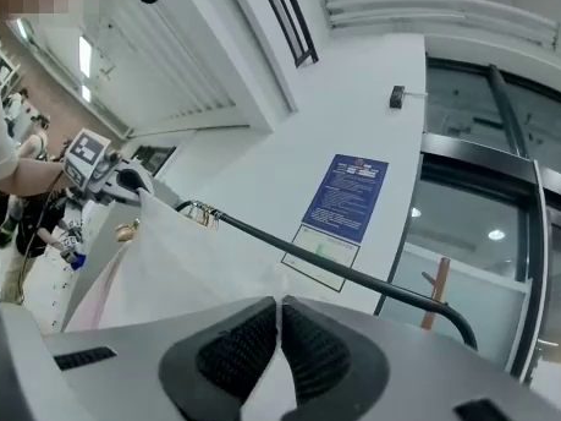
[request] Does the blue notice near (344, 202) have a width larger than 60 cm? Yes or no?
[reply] No.
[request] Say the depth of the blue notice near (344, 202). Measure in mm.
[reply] 849
